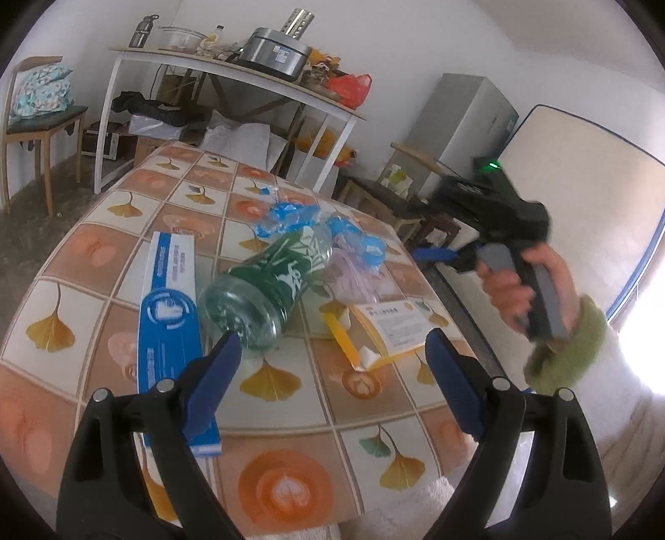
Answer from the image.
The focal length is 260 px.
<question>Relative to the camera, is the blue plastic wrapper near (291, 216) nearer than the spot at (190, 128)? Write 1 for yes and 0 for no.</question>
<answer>1</answer>
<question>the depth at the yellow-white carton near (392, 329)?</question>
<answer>About 27.2 centimeters.</answer>
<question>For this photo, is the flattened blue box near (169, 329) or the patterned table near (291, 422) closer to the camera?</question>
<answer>The flattened blue box is in front.</answer>
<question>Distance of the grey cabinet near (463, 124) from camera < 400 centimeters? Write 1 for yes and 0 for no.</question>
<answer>1</answer>
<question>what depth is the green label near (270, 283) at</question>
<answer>Approximately 18.4 centimeters.</answer>
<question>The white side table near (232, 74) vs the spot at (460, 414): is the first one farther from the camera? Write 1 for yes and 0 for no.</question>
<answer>1</answer>
